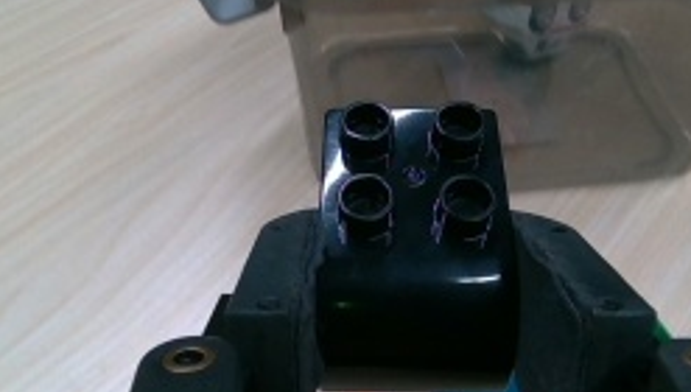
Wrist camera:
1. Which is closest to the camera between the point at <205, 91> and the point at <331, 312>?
the point at <331, 312>
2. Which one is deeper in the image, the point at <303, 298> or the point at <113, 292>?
the point at <113, 292>
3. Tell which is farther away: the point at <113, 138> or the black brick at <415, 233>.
the point at <113, 138>
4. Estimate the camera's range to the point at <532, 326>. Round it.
approx. 9 cm
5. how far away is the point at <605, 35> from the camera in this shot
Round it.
approx. 20 cm
